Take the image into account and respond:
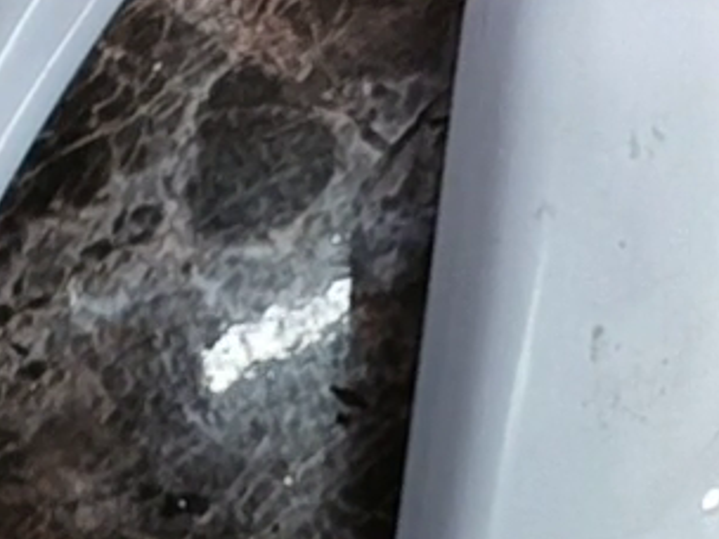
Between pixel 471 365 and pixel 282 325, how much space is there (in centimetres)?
2.1

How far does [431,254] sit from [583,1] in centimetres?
3.3

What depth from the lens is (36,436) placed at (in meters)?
0.076

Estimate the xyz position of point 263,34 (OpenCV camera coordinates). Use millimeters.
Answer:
(-10, -23, 78)

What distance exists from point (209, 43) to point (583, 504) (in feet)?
0.203

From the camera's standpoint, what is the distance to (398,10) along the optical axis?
8.3cm

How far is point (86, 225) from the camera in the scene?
75 mm

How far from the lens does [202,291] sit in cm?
8.1

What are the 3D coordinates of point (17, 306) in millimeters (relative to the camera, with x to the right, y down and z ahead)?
(-33, 3, 73)

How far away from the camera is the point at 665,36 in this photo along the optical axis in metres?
0.074

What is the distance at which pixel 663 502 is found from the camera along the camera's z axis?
8.9 centimetres

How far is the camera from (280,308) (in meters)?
0.085

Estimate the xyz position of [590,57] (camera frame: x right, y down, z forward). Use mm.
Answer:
(21, -20, 72)

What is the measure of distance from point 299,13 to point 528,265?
0.111 ft

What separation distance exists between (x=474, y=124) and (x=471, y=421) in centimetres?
2.9

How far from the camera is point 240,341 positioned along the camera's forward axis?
83 millimetres

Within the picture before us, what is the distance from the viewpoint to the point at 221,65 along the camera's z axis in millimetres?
77
